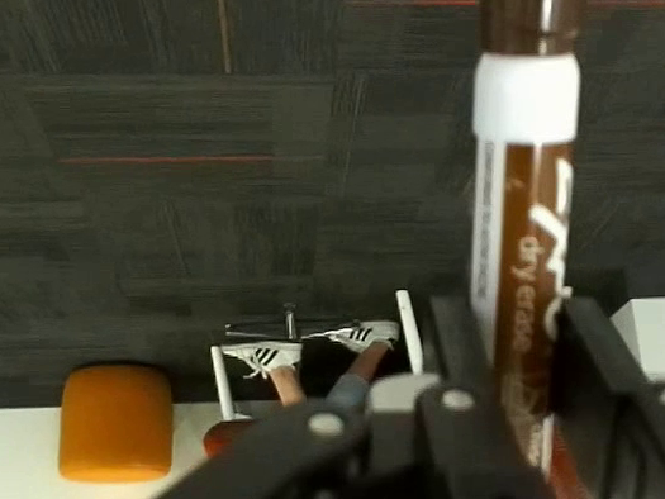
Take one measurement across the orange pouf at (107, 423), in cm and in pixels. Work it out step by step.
Real size ~ 50.2 cm
Edge pixels: (60, 423), (172, 423)
Size in the image = 172 - 60 = 112 px
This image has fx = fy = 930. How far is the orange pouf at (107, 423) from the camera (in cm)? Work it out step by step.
Depth = focal length * real size / size in the image = 930 * 50.2 / 112 = 416.8 cm
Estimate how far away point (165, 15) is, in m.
1.782
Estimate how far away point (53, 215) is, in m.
2.650
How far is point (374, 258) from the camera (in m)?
3.163
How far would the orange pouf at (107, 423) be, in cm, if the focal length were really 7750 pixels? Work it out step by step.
Depth = focal length * real size / size in the image = 7750 * 50.2 / 112 = 3473.7 cm
